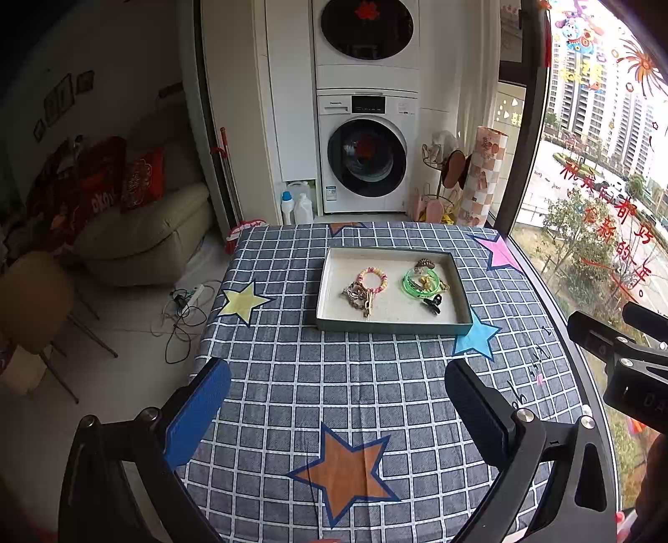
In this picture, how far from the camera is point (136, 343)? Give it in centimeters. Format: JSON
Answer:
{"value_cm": 105.5}
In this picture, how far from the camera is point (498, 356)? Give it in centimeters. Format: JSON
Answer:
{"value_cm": 40.2}
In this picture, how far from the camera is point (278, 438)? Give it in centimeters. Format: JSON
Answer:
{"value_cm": 32.9}
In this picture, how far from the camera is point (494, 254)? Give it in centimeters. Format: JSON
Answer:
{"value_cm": 61.0}
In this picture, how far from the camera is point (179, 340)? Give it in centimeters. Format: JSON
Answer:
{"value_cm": 108.2}
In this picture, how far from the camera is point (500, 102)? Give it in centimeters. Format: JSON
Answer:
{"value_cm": 102.2}
